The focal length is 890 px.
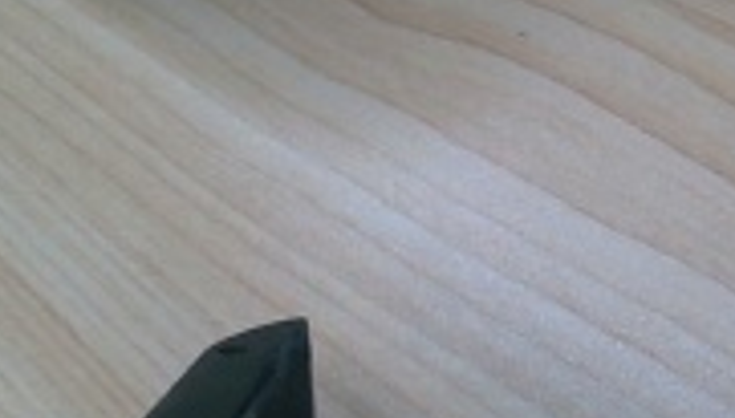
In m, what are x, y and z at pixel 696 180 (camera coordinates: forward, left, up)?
(0.126, -0.049, 0.004)

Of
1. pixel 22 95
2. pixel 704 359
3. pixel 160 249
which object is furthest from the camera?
pixel 22 95

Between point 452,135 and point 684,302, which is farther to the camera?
point 452,135

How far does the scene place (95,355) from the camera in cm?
12.2

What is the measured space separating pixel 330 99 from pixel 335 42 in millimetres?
13

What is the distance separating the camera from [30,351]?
4.88 inches

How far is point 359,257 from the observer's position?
126mm

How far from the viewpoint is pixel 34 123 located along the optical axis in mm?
150

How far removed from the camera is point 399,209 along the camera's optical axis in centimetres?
13.0

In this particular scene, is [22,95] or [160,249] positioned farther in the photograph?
[22,95]

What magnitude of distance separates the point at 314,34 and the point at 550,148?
46mm

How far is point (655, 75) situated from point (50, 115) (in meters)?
0.096

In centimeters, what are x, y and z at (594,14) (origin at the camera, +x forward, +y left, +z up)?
(15.0, -3.9, 3.3)

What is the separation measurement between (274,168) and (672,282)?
61mm

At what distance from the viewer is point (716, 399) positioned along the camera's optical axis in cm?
10.5

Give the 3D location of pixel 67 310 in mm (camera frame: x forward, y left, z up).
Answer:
(127, 40, -14)

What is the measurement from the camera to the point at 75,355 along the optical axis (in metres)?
0.122

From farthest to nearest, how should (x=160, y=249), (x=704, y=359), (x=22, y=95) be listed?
(x=22, y=95)
(x=160, y=249)
(x=704, y=359)

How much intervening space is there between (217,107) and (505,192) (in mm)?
49

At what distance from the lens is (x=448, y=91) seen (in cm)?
14.3

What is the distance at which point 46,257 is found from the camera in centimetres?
13.3
